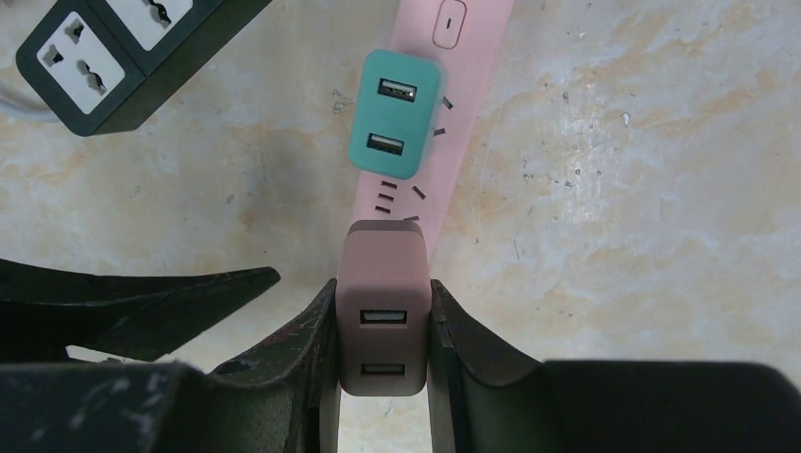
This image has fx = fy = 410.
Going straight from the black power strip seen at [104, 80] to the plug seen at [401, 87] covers 15.5 centimetres.
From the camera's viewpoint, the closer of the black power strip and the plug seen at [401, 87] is the plug.
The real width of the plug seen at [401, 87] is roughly 2.7 centimetres.
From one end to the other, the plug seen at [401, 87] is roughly 4.0 centimetres.
